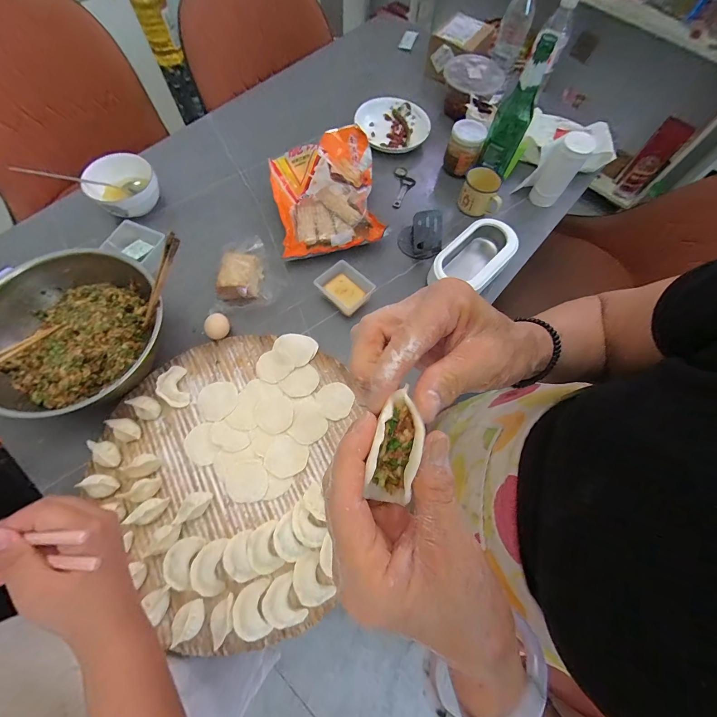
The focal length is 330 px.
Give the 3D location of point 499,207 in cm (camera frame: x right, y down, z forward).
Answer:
(29.8, -31.8, 69.1)

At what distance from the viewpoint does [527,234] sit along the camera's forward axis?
28.39 inches

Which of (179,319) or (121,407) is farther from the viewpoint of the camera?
(179,319)

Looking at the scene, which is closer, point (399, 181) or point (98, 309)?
point (98, 309)

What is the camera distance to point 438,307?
0.174 m

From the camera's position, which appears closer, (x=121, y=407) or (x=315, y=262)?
(x=121, y=407)

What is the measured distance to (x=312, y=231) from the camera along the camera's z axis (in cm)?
63.5

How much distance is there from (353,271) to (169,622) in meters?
0.580

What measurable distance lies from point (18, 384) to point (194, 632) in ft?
1.420

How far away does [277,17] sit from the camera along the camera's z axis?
2.928ft

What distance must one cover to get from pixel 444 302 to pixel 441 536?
11.4cm

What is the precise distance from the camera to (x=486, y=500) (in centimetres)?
36.6

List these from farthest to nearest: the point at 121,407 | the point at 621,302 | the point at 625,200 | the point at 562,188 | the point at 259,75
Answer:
1. the point at 625,200
2. the point at 259,75
3. the point at 562,188
4. the point at 121,407
5. the point at 621,302

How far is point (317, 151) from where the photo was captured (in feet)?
2.090

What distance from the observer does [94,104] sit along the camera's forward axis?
2.956 feet

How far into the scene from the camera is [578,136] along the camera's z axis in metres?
0.647

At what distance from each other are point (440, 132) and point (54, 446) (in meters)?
1.009

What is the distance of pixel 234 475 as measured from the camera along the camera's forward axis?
478 mm

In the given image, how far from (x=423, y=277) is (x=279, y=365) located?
0.328 metres

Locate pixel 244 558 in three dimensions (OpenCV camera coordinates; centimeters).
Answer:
(-15.2, 26.6, 43.6)

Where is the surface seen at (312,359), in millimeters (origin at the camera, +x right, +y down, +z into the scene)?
(-77, 2, 551)

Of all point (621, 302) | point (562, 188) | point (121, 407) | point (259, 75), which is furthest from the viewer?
point (259, 75)

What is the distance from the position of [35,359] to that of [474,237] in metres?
0.786
